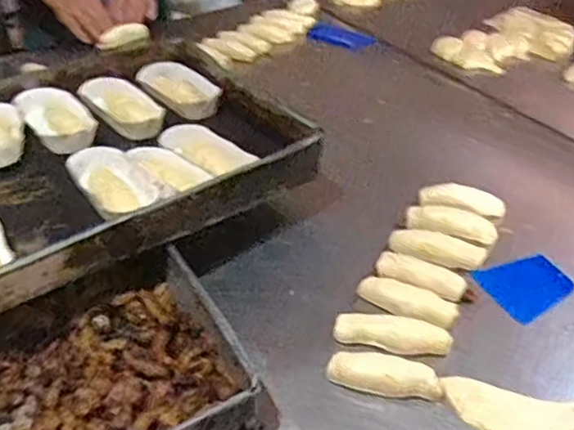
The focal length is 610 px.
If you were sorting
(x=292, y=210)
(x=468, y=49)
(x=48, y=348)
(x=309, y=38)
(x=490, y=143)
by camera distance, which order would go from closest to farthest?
(x=48, y=348), (x=292, y=210), (x=490, y=143), (x=468, y=49), (x=309, y=38)

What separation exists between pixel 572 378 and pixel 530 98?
0.843 m

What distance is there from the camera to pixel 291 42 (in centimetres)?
118.5

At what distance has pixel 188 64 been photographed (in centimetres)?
91.0

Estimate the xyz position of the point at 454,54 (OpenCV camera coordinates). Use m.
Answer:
(0.311, -0.298, 1.110)

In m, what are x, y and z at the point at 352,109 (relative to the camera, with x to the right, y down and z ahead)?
(0.102, -0.163, 0.936)

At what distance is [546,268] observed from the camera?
0.654m

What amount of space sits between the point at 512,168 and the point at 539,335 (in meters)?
0.390

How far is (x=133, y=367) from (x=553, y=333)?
0.409m

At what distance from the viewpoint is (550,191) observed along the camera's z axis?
909mm

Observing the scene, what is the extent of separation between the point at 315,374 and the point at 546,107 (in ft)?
3.135

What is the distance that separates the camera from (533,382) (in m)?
0.547

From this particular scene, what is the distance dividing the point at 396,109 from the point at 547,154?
0.235 m

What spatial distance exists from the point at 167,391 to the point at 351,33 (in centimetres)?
86.6

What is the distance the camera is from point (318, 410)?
54.7cm

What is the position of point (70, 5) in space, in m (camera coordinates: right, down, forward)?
(-0.430, -0.419, 1.233)

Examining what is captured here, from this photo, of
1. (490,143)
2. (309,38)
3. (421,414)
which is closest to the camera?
(421,414)

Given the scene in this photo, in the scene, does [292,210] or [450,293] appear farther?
[292,210]

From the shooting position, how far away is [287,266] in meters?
0.702

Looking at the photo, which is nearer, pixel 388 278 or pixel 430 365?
pixel 430 365

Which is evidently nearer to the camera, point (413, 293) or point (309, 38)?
point (413, 293)

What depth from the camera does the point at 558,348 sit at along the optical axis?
579mm

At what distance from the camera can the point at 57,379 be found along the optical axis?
1.884 feet
